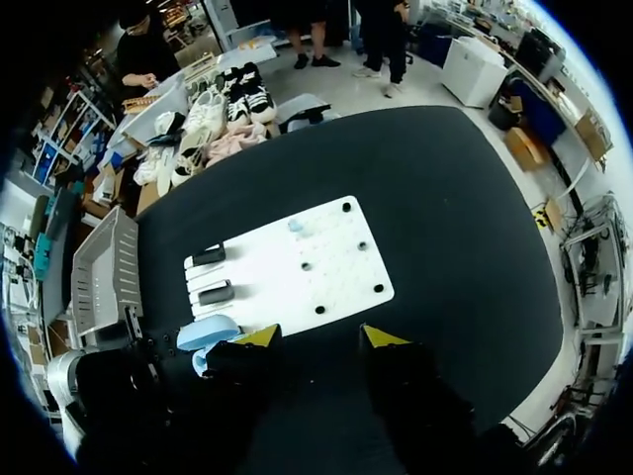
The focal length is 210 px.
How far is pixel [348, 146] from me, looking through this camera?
33.7 cm

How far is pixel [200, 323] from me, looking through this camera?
11.0 cm

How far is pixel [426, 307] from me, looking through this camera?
25.9 cm

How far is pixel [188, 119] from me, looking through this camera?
62.9 cm

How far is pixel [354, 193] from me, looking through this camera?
31.1 cm

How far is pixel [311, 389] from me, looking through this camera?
24.5 cm

